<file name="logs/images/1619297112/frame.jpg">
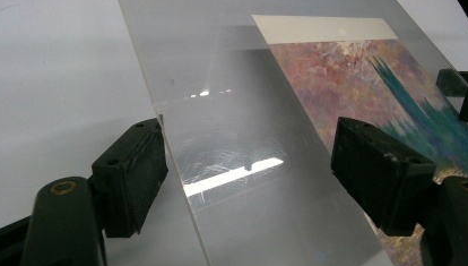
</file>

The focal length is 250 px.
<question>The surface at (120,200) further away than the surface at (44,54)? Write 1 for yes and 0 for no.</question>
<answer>0</answer>
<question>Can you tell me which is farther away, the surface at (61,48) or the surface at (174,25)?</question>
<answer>the surface at (174,25)</answer>
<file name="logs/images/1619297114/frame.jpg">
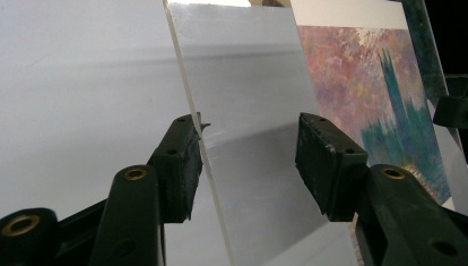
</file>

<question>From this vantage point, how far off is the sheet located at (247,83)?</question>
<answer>10.1 cm</answer>
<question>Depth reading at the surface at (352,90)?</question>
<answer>14.1 cm</answer>
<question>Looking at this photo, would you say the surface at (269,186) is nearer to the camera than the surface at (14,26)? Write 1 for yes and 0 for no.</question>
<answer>1</answer>
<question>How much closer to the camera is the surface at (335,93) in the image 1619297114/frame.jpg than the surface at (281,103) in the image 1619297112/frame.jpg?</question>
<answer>3.2 cm</answer>
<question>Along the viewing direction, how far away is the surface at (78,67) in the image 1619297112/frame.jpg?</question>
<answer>11.5 cm</answer>
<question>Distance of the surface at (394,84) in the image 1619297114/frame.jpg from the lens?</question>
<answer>17.3 cm</answer>
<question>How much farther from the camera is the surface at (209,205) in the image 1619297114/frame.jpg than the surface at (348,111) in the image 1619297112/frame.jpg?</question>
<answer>5.8 cm</answer>
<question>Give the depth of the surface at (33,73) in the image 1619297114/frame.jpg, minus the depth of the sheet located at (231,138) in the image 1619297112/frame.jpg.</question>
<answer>2.8 cm</answer>
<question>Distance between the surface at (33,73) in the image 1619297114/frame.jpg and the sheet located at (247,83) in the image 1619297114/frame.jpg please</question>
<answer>15.9 cm</answer>
